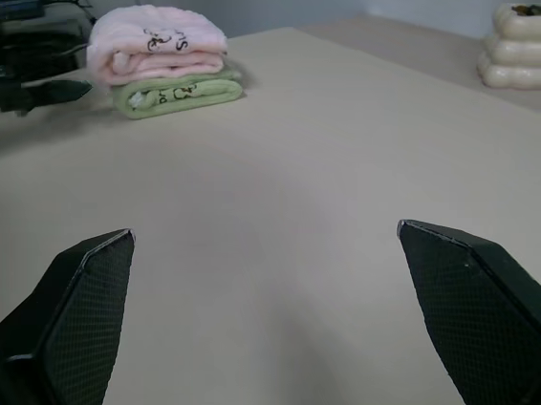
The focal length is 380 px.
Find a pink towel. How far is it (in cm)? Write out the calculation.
Position in the image: (138, 43)
Edge pixels: (87, 50), (222, 33)
Size in pixels = √((222 − 87)² + (50 − 33)²) = 136 px
Actual size ≈ 15.5 cm
Distance from the camera = focal length × actual size ÷ size in pixels = 380 × 15.5 ÷ 136 = 43.3 cm
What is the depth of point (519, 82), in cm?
45.3
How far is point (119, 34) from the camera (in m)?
0.41
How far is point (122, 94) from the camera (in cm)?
43.4
